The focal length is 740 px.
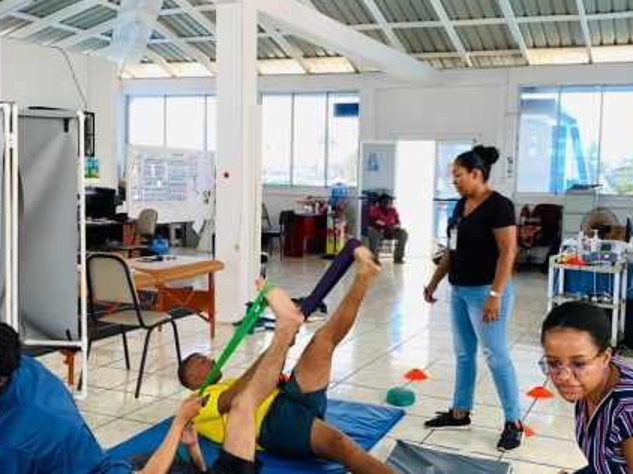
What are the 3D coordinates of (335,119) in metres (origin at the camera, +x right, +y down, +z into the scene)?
(0.38, -2.34, 14.79)

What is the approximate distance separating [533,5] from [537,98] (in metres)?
2.01

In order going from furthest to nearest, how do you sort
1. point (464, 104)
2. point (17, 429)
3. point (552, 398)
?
point (464, 104)
point (552, 398)
point (17, 429)

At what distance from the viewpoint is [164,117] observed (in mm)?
16382

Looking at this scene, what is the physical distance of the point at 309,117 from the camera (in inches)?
591

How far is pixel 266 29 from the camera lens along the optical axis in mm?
13409

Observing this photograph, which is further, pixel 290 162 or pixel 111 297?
pixel 290 162

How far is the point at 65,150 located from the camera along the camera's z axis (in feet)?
13.8

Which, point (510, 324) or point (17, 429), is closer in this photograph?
point (17, 429)

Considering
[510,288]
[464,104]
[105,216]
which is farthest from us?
[464,104]

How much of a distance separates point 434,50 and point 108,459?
12.3m

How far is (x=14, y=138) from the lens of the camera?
3723 millimetres

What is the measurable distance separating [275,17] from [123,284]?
377 cm

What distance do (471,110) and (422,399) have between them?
30.9 ft

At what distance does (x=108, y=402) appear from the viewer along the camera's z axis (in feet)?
15.0

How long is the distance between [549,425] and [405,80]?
381 inches

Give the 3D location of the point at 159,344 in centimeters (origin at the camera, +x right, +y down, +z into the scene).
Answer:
(-129, 88, 614)

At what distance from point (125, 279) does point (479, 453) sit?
248 cm

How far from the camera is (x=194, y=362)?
3.42 m

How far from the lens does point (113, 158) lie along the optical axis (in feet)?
41.1

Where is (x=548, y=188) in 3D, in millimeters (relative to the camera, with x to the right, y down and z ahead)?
(4023, -847, 12804)

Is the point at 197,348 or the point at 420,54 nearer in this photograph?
the point at 197,348

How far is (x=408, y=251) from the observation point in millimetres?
13788
